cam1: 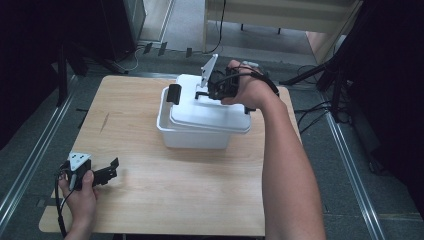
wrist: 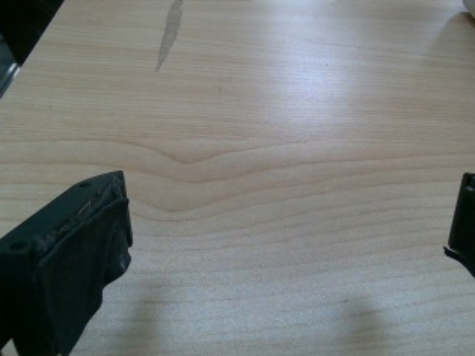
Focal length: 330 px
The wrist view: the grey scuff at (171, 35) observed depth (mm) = 209
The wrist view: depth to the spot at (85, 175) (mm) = 140
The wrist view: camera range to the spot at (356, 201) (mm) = 137
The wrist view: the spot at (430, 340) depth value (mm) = 104
